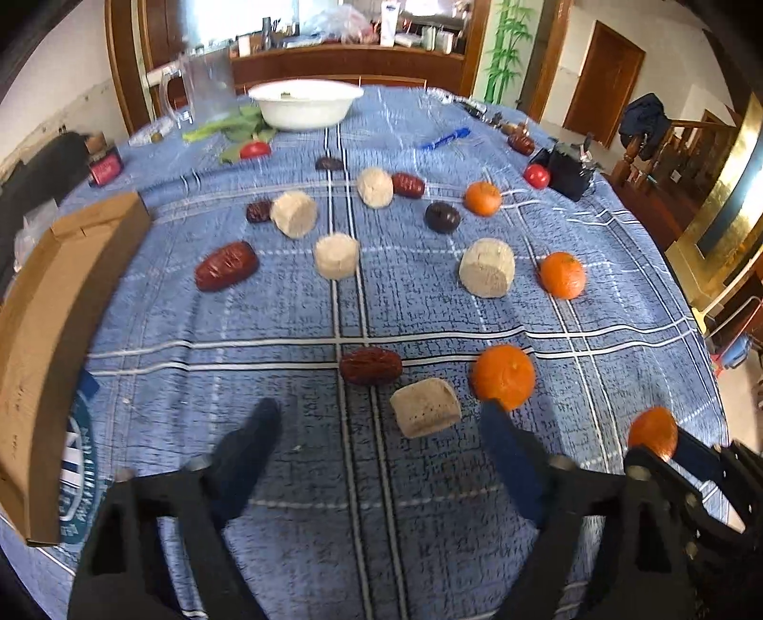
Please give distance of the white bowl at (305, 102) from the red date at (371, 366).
~31.0 cm.
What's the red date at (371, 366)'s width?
~1.9 cm.
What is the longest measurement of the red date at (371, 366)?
~3.1 cm.
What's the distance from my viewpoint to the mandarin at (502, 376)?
~12.9 cm.
